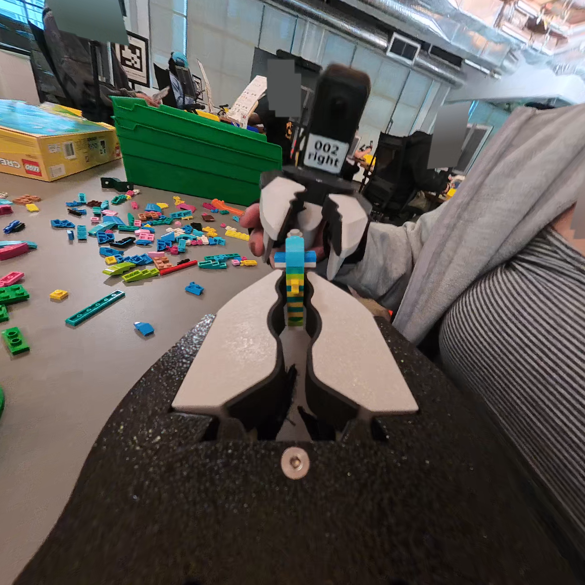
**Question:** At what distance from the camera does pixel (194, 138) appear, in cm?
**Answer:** 43.2 cm.

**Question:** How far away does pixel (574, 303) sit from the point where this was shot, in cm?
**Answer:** Maybe 16.2 cm.

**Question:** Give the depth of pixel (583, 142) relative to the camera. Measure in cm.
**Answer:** Its depth is about 18.2 cm.

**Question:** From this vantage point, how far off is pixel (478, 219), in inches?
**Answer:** It's 9.2 in away.

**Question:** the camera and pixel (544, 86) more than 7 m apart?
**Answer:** No.

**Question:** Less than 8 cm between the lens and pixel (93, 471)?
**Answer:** Yes.

